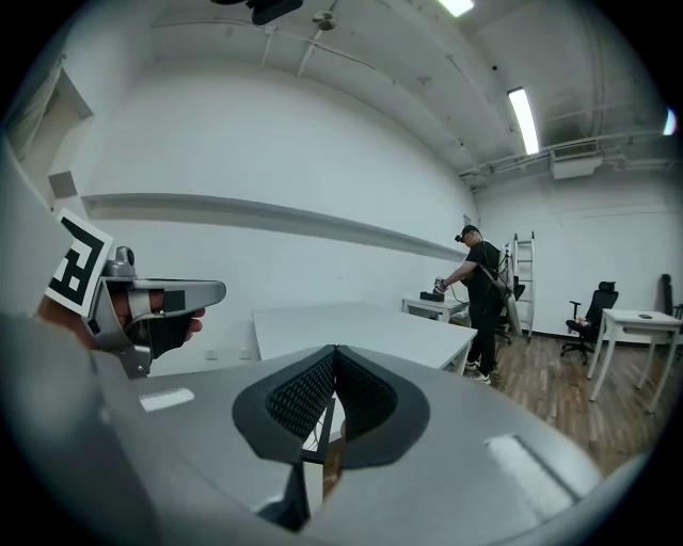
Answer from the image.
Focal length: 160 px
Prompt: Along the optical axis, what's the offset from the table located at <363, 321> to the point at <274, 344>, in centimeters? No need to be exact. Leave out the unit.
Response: -35

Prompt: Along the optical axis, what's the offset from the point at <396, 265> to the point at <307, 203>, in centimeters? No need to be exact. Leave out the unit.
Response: -56

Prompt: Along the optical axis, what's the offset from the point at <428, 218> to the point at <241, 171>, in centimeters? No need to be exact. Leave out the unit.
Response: -91

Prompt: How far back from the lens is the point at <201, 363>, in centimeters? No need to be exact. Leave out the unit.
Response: 87

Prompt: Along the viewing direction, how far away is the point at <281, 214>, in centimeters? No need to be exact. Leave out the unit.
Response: 115

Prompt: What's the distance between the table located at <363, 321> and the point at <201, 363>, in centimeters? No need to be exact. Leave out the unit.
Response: 121

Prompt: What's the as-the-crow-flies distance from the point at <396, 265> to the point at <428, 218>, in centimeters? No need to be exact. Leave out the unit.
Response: 80

